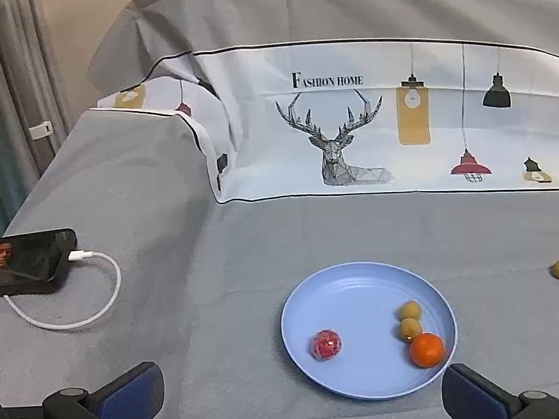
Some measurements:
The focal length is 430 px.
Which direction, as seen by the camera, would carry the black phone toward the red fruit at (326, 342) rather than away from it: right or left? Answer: right
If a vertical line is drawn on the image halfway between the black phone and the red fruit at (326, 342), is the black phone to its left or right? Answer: left
